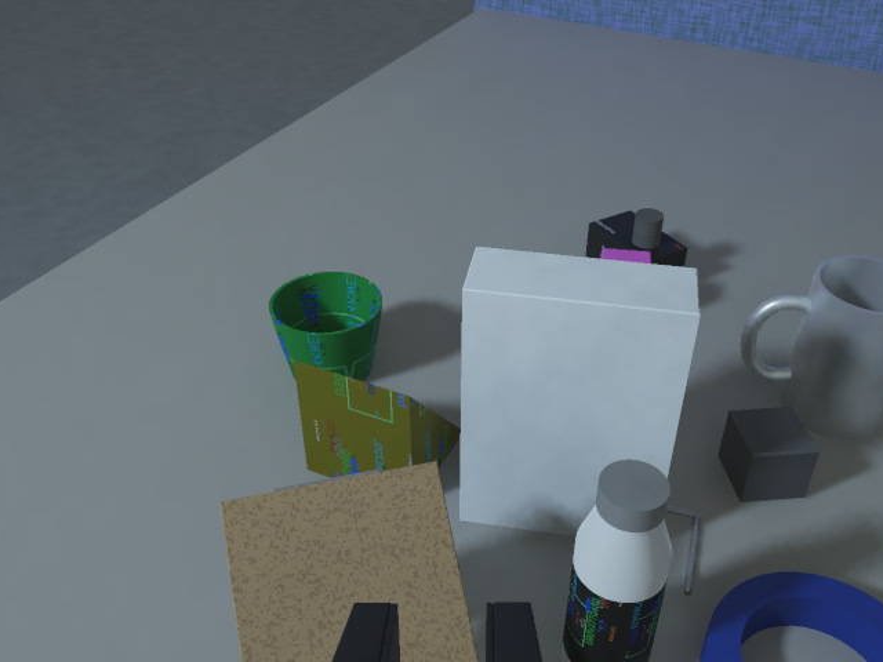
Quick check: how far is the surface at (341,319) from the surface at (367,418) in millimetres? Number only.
161

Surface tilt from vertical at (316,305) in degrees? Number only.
10

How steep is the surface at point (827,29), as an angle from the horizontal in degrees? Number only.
90

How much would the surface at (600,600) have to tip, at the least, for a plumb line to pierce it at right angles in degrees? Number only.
90

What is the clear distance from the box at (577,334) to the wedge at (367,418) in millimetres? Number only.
19

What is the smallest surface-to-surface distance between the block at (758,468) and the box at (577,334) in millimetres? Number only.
50

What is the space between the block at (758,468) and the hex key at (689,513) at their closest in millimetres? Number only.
27

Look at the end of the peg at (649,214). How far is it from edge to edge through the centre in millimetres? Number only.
22

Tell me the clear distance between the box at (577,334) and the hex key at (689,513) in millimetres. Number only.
5

